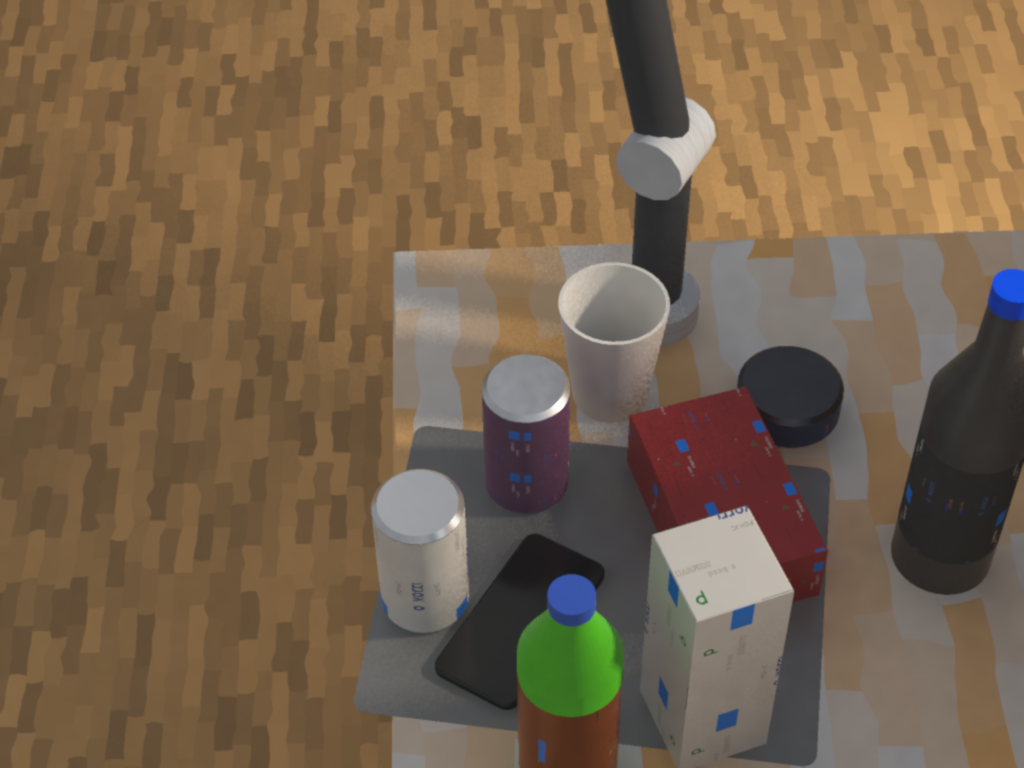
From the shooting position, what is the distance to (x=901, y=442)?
60.39 inches

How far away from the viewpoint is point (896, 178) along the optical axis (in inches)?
107.27

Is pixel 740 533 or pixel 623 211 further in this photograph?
pixel 623 211

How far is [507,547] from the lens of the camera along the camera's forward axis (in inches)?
57.94

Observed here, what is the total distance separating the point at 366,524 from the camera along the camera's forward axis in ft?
7.69

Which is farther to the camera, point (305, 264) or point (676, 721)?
point (305, 264)

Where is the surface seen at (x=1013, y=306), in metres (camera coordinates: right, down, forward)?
(0.322, -0.050, 1.227)

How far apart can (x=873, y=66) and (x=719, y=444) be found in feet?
5.13

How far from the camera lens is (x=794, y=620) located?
142.6 cm

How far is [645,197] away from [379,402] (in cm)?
102.7

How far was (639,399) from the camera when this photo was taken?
1537 mm

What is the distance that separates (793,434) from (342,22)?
1.64 m

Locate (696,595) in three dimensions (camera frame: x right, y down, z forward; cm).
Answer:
(11.7, 13.4, 120.8)

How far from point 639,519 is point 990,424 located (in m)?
0.31

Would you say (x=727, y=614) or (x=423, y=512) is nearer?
(x=727, y=614)

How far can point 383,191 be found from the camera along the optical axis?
2.72 metres

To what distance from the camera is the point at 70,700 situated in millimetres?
2189
